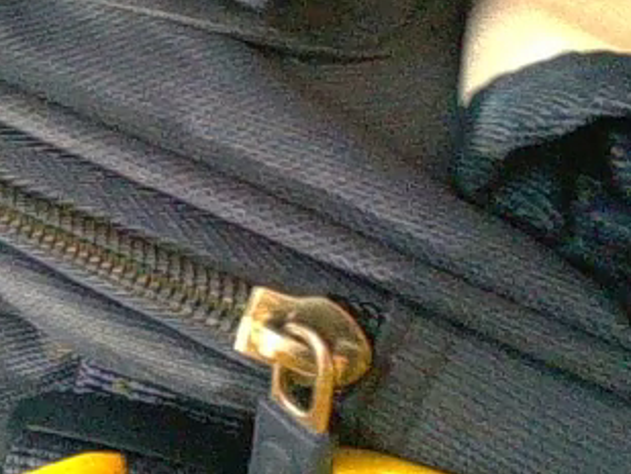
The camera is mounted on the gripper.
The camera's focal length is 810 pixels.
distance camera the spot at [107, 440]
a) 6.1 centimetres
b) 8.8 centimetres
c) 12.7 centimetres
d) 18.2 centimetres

b)

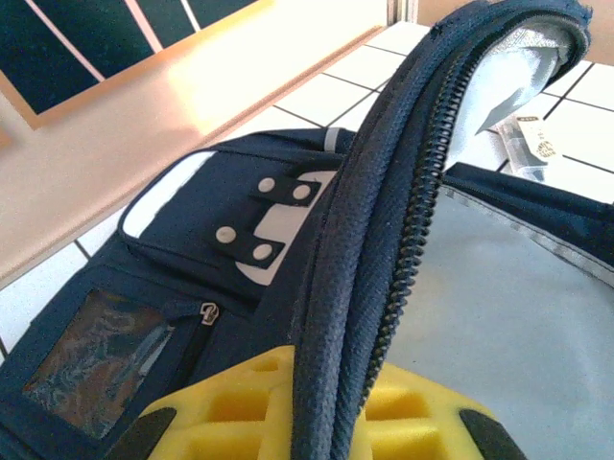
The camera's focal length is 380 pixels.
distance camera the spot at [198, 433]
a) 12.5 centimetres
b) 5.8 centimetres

b)

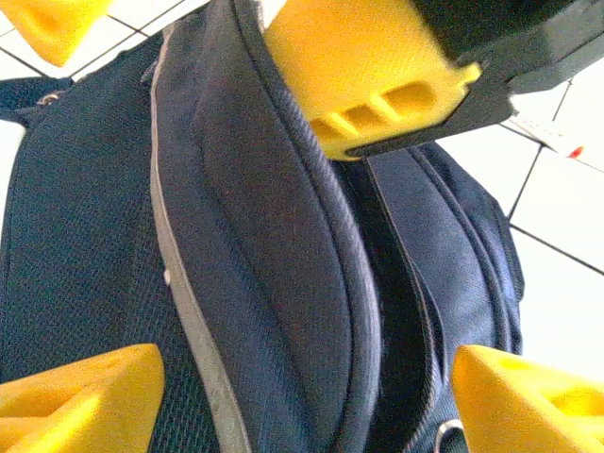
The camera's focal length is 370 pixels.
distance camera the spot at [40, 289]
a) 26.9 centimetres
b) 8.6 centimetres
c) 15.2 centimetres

c)

